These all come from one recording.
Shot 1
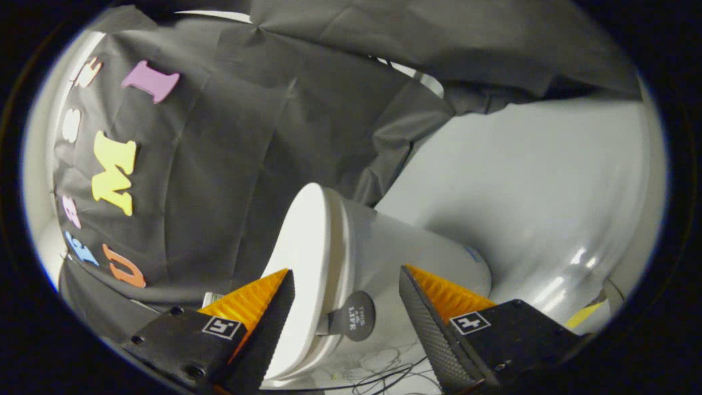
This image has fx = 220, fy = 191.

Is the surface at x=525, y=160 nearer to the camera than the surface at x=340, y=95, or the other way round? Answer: surface at x=525, y=160
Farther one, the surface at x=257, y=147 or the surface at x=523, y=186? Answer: surface at x=257, y=147
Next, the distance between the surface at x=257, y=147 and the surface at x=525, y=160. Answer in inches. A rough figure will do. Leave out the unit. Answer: 35
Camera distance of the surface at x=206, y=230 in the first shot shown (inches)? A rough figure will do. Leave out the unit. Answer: 33
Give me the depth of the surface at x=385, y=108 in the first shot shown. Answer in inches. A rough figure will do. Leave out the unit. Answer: 32
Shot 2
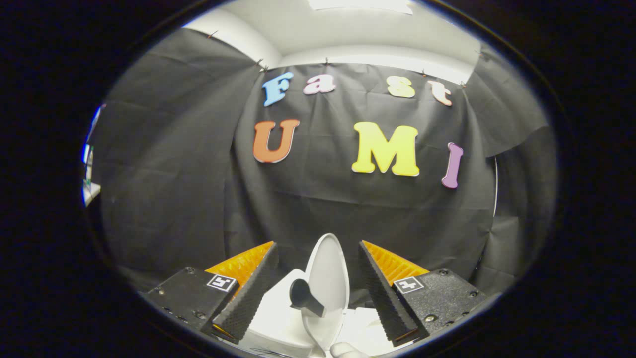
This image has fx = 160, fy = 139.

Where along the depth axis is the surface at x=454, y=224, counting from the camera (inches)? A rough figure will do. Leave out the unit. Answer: 28
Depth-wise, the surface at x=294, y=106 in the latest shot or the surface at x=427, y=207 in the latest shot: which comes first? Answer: surface at x=427, y=207 in the latest shot
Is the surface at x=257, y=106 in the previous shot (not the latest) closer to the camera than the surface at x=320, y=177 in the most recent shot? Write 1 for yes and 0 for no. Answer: 1
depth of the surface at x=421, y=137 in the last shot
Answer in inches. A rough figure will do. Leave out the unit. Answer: 31
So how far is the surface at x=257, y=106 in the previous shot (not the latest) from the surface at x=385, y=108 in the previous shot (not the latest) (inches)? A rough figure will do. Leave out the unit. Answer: 21
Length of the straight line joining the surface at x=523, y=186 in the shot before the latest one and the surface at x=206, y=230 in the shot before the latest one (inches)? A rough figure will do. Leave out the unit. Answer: 45
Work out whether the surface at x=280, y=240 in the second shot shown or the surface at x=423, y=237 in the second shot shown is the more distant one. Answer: surface at x=280, y=240 in the second shot shown
